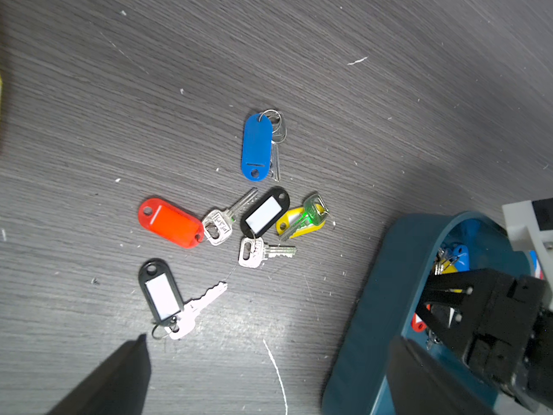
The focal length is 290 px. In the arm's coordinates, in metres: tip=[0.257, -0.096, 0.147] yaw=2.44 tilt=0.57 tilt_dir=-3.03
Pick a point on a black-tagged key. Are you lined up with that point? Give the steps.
Black-tagged key: at (159, 288)
Going straight down, the gripper lands at: (191, 256)
Gap right in the image ≈ -0.024 m
Gap up in the image ≈ -0.019 m
Image right, in the arm's axes = (cos(yaw), sin(yaw)) = (cos(2.44), sin(2.44)) = (-0.764, 0.645)
Image up, in the arm's axes = (-sin(yaw), cos(yaw)) = (-0.645, -0.764)
Move = gap right × image right + gap up × image up = -0.024 × (-0.764, 0.645) + (-0.019) × (-0.645, -0.764) = (0.031, -0.001) m
Target = tip + move = (0.257, -0.096) + (0.031, -0.001) = (0.288, -0.097) m
Distance to move = √(0.031² + (-0.001)²) = 0.031 m
Lined up (within 0.02 m)? 0.031 ≥ 0.02, so no
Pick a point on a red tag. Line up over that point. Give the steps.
Red tag: at (172, 222)
Going straight down, the gripper lands at: (191, 256)
Gap right in the image ≈ -0.013 m
Gap up in the image ≈ 0.026 m
Image right, in the arm's axes = (cos(yaw), sin(yaw)) = (cos(2.44), sin(2.44)) = (-0.764, 0.645)
Image up, in the arm's axes = (-sin(yaw), cos(yaw)) = (-0.645, -0.764)
Move = gap right × image right + gap up × image up = -0.013 × (-0.764, 0.645) + 0.026 × (-0.645, -0.764) = (-0.007, -0.028) m
Target = tip + move = (0.257, -0.096) + (-0.007, -0.028) = (0.250, -0.124) m
Distance to move = √((-0.007)² + (-0.028)²) = 0.029 m
Lined up before moving (within 0.02 m)? 0.029 ≥ 0.02, so no
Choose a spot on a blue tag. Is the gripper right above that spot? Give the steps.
Blue tag: at (256, 146)
Going straight down, the gripper lands at: (191, 256)
Gap right in the image ≈ 0.050 m
Gap up in the image ≈ 0.079 m
Image right, in the arm's axes = (cos(yaw), sin(yaw)) = (cos(2.44), sin(2.44)) = (-0.764, 0.645)
Image up, in the arm's axes = (-sin(yaw), cos(yaw)) = (-0.645, -0.764)
Move = gap right × image right + gap up × image up = 0.050 × (-0.764, 0.645) + 0.079 × (-0.645, -0.764) = (-0.089, -0.028) m
Target = tip + move = (0.257, -0.096) + (-0.089, -0.028) = (0.168, -0.124) m
Distance to move = √((-0.089)² + (-0.028)²) = 0.093 m
Lined up (within 0.02 m)? 0.093 ≥ 0.02, so no
